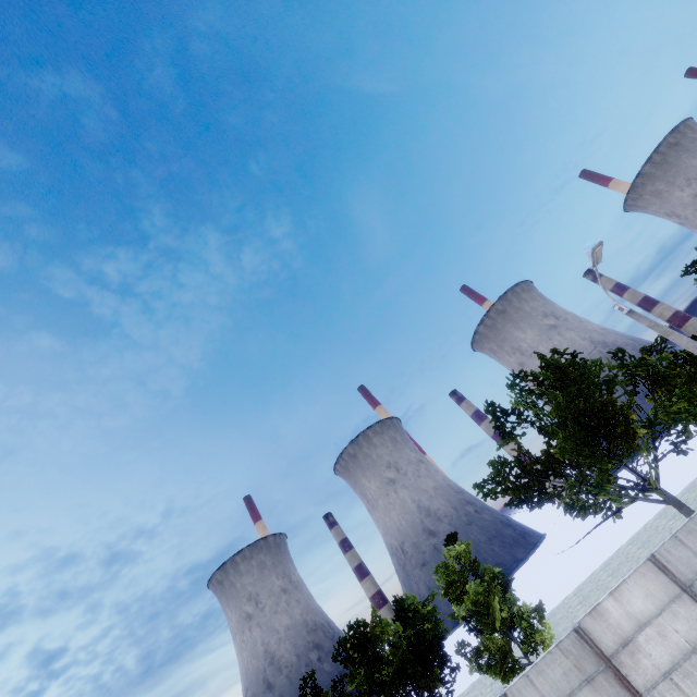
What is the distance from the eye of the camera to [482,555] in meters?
70.1

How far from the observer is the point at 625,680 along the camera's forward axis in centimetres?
919

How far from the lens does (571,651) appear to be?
981 cm

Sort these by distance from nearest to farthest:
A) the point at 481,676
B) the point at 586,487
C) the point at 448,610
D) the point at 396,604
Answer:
the point at 586,487, the point at 396,604, the point at 481,676, the point at 448,610

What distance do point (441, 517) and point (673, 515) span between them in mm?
58781

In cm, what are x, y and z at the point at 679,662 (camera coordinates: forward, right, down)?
(902, 856, 814)

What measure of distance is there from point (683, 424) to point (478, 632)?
1196 cm

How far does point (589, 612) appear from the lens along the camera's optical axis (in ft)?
33.0

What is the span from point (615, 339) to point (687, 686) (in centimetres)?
8754

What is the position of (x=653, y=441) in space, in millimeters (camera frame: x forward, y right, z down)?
(13203, 11573, 3528)

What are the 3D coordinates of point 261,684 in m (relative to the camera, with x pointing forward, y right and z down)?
(78.81, -19.58, 75.98)

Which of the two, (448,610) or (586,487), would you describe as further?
(448,610)

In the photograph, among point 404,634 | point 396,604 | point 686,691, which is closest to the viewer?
point 686,691

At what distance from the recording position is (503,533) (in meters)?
74.4

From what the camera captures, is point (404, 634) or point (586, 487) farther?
point (404, 634)

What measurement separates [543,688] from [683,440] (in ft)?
31.7

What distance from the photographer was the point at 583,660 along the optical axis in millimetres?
9656

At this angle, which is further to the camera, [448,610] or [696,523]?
[448,610]

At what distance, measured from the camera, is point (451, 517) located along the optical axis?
78.1m

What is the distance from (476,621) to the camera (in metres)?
14.3

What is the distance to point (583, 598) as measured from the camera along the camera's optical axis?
26.1 meters

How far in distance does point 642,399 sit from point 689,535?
7559 centimetres

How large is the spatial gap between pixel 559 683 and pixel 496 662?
5.00m
